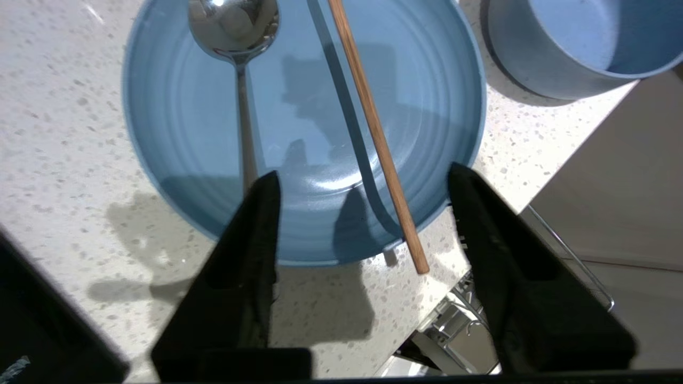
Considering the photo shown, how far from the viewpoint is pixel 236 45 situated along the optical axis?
220 millimetres

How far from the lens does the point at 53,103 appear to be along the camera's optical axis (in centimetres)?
21.8

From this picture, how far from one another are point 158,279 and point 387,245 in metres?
0.140

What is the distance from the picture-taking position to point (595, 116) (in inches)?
9.99

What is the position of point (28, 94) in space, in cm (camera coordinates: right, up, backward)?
(-19.6, 6.5, -21.7)

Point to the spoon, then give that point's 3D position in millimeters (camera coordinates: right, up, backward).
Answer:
(237,42), at (-64, 98, -220)

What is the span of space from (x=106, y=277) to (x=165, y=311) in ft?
0.135

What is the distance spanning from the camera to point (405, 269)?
0.741ft

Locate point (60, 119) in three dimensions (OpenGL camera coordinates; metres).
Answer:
(-0.176, 0.049, -0.217)

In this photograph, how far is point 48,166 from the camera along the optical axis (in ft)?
0.697

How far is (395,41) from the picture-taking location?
0.786 ft

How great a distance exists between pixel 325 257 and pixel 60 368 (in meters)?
0.160

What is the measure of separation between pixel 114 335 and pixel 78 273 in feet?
0.142

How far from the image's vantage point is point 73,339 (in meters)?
0.196

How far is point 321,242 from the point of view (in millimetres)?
202

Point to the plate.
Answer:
(187, 134)
